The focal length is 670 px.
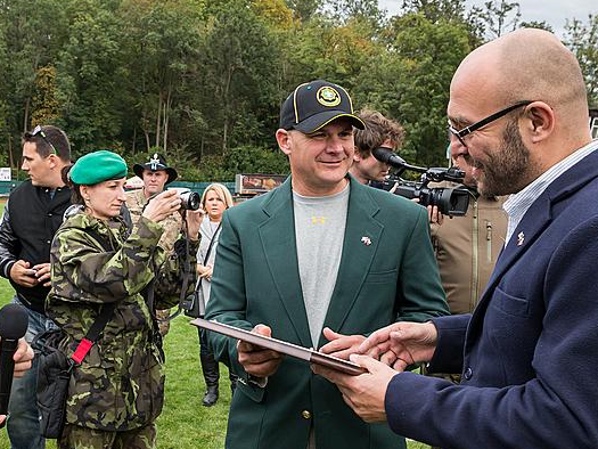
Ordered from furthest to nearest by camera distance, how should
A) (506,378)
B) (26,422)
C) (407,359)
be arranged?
(26,422)
(407,359)
(506,378)

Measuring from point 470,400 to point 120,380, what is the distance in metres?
2.53

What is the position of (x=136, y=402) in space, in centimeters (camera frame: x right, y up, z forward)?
(-96, -105, 381)

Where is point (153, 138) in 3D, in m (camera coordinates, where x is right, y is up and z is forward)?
(-14.05, 8.28, 63.59)

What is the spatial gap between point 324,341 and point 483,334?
101 centimetres

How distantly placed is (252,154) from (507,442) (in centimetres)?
5901

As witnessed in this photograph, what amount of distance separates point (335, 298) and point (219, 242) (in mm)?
621

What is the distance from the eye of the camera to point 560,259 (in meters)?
1.72

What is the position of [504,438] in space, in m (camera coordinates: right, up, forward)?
(0.50, -0.53, 1.71)

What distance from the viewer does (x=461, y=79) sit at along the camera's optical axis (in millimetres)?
2027

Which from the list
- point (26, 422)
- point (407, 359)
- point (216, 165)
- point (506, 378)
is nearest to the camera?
point (506, 378)

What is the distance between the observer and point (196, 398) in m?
7.70

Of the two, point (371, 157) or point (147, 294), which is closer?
point (147, 294)

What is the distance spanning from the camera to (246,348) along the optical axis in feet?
8.48

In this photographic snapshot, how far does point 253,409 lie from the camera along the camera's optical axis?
2908 millimetres

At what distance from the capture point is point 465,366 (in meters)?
2.15

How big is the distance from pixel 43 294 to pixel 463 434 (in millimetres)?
4369

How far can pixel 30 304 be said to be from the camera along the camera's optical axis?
545 centimetres

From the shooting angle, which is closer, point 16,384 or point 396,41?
point 16,384

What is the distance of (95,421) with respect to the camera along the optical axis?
3.67 meters

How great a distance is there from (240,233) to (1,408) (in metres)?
1.28

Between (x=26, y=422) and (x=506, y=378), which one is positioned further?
(x=26, y=422)

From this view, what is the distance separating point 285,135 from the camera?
319 centimetres
